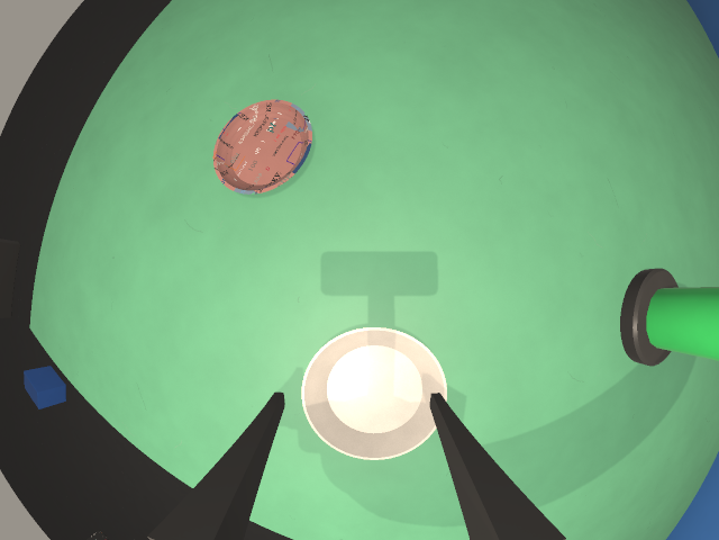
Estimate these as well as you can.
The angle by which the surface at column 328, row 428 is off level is 50°.
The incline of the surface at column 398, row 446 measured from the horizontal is 50°.
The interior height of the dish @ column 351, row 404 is 1.5 centimeters.
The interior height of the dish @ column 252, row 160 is 1.2 centimeters.
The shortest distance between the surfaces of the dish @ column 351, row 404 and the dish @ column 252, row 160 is 11.0 centimeters.
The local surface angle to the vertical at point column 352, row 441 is 41°.
